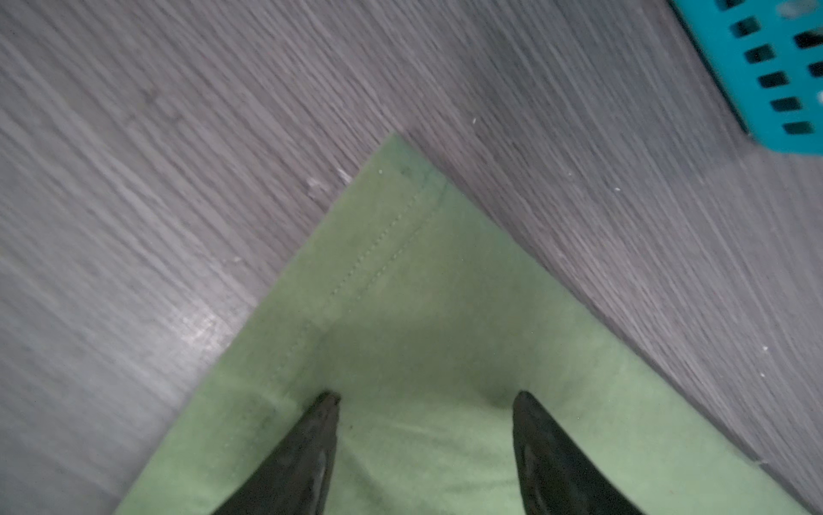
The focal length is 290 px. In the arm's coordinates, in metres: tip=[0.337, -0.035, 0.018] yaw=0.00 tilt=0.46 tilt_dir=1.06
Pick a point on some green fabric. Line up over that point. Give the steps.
Green fabric: at (413, 313)
Spot straight below the gripper: (409, 398)
Gap right in the picture ≈ 0.002 m
Gap up in the picture ≈ 0.029 m
Picture right, in the arm's axes = (cos(yaw), sin(yaw)) = (cos(0.00), sin(0.00)) = (1.000, 0.000)
Picture up, in the arm's axes = (-sin(yaw), cos(yaw)) = (0.000, 1.000)
Move = gap right × picture right + gap up × picture up = 0.002 × (1.000, 0.000) + 0.029 × (0.000, 1.000) = (0.002, 0.029) m
New position = tip + move = (0.337, -0.035) + (0.002, 0.029) = (0.339, -0.006) m
Length of the move = √(0.002² + 0.029²) = 0.029 m
Lined up before moving (within 0.02 m)? 0.029 ≥ 0.02, so no
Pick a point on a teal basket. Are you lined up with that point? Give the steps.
Teal basket: at (758, 40)
Spot straight below the gripper: (409, 398)
Gap right in the picture ≈ 0.113 m
Gap up in the picture ≈ 0.115 m
Picture right, in the arm's axes = (cos(yaw), sin(yaw)) = (cos(0.00), sin(0.00)) = (1.000, 0.000)
Picture up, in the arm's axes = (-sin(yaw), cos(yaw)) = (0.000, 1.000)
Move = gap right × picture right + gap up × picture up = 0.113 × (1.000, 0.000) + 0.115 × (0.000, 1.000) = (0.113, 0.115) m
New position = tip + move = (0.337, -0.035) + (0.113, 0.115) = (0.450, 0.080) m
Length of the move = √(0.113² + 0.115²) = 0.161 m
Lined up (within 0.02 m)? 0.161 ≥ 0.02, so no
